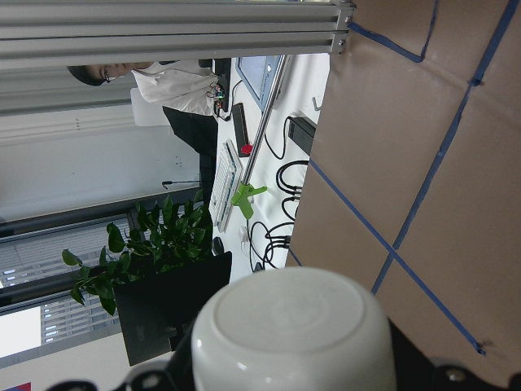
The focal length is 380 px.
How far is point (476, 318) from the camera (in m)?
0.43
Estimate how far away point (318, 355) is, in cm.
11.4
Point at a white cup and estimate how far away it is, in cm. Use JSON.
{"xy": [290, 329], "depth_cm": 12.3}
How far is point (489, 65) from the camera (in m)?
0.36
